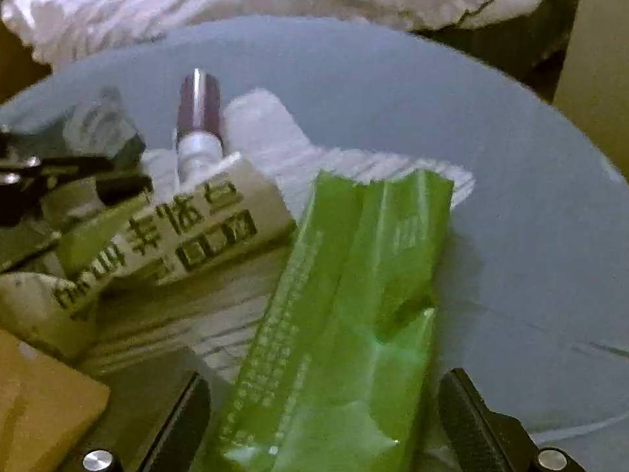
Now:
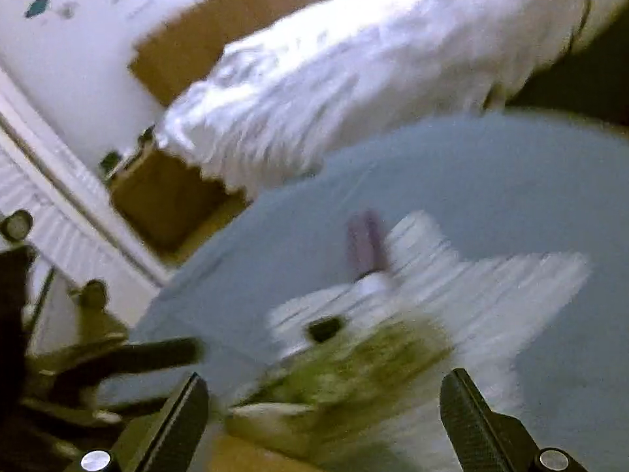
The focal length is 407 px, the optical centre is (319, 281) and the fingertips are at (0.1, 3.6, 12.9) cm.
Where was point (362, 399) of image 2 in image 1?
[165, 281]
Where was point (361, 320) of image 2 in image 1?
[175, 179]
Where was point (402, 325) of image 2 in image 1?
[231, 189]
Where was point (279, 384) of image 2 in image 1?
[51, 249]
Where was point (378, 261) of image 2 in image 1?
[211, 123]
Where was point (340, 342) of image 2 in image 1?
[142, 202]
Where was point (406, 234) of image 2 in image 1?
[251, 107]
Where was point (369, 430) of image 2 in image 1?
[172, 330]
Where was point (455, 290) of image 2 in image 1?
[304, 172]
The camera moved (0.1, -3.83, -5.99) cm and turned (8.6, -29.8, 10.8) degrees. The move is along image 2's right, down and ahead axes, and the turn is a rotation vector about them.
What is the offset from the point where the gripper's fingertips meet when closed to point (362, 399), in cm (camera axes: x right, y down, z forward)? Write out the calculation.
Same point in image 1: (165, 281)
Lens distortion: small
With the camera's turn undone = (165, 281) rotated by (-8.6, 29.8, -10.8) degrees = (391, 350)
Shift in y = 350 - 399 = -49 px
Pixels from centre = 350 - 281 = 69 px
Depth = (focal length · move down - pixels from centre · move ahead) / shift = (407 · (-3.83) - 69 · (-5.99)) / (-49) = (-1558.81 - (-413.31)) / (-49) = -1145.5 / (-49) = 23.4 cm
Right of the camera ≈ 2.6 cm
Down from the camera ≈ 7.0 cm
From the fingertips = (right, down, depth) - fingertips = (2.6, 7.0, 23.4) - (0.1, 3.6, 12.9) = (2.5, 3.4, 10.5) cm
Between the fingers? no
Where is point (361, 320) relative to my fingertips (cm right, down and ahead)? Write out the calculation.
Same point in image 1: (175, 179)
Lens distortion: small
With the camera's turn undone = (175, 179) rotated by (-8.6, 29.8, -10.8) degrees = (383, 253)
Shift in y = 253 - 320 = -67 px
Pixels from centre = 253 - 281 = -28 px
Depth = (focal length · move down - pixels from centre · move ahead) / shift = (407 · (-3.83) - (-28) · (-5.99)) / (-67) = (-1558.81 - 167.72) / (-67) = -1726.53 / (-67) = 25.8 cm
Right of the camera = (x - centre x) · depth / focal length = (361 - 319) · 25.8 / 407 = 2.7 cm
Down from the camera = (y - centre y) · depth / focal length = (320 - 281) · 25.8 / 407 = 2.5 cm
From the fingertips = (right, down, depth) - fingertips = (2.7, 2.5, 25.8) - (0.1, 3.6, 12.9) = (2.6, -1.1, 12.9) cm
Between the fingers? no
